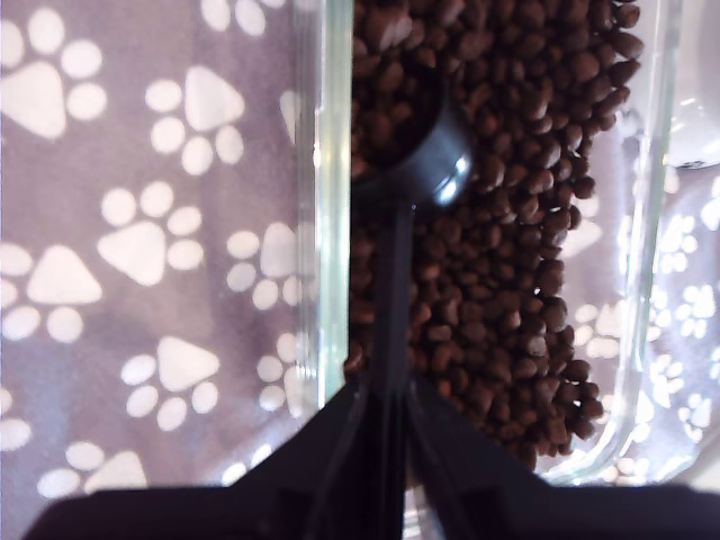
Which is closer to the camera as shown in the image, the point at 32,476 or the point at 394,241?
the point at 394,241

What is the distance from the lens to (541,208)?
181mm

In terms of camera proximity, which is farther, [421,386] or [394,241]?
[394,241]

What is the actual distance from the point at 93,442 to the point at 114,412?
0.012m

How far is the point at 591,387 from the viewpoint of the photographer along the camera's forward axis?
0.602ft

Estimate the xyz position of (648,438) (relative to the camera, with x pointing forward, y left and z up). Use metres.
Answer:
(0.272, -0.149, -0.086)

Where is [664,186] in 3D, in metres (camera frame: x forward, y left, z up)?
(0.247, -0.143, 0.043)

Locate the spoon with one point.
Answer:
[407, 158]

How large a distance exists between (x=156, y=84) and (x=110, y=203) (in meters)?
0.040

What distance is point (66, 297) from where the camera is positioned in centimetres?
16.4

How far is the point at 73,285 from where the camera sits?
0.537 ft

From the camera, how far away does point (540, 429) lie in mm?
174

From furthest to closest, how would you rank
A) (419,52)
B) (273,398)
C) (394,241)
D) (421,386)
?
(273,398) > (419,52) > (394,241) > (421,386)

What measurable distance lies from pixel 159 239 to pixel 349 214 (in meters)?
0.067

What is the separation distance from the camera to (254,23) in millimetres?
170

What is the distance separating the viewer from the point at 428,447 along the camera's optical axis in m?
0.093

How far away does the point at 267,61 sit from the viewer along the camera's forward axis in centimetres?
17.4

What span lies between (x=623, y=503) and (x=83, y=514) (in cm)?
5.9
